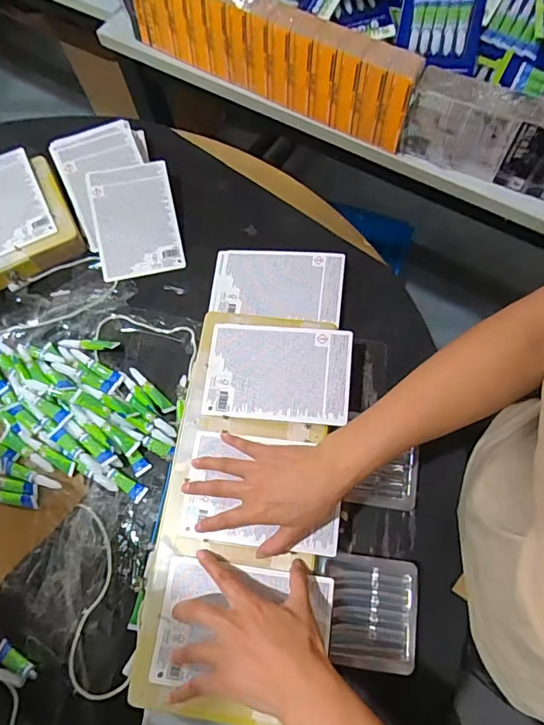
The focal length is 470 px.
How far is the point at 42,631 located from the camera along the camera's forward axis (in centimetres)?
50.0

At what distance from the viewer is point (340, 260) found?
2.099 feet

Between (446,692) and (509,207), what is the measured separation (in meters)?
0.622

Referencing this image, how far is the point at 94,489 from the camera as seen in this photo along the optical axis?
55.3 centimetres

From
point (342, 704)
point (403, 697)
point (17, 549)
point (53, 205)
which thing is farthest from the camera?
point (53, 205)

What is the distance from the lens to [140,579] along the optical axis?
49.8 centimetres

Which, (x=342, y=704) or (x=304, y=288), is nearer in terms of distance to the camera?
(x=342, y=704)

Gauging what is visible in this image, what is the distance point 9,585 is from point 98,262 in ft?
1.383

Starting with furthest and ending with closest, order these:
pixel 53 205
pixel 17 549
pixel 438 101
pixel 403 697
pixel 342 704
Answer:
pixel 53 205
pixel 438 101
pixel 17 549
pixel 403 697
pixel 342 704

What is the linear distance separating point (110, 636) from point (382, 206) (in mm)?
1253

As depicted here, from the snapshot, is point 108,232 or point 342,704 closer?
point 342,704

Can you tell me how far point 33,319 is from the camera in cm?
64.9

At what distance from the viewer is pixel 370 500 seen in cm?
52.2

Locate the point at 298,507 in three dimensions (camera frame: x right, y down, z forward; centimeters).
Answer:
(2.5, 13.8, 44.0)

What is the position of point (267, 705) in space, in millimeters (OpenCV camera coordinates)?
(-4, 268, 359)

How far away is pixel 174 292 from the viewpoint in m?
0.656

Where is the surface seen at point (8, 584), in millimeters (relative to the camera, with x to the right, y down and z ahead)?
(-293, 247, 519)

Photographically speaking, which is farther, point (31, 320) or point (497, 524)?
point (31, 320)

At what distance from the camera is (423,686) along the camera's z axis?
453 mm

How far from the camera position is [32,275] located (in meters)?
0.666

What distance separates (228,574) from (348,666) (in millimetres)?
152

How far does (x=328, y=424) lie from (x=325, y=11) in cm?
62.3

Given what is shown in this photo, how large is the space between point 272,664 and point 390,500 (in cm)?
22.0
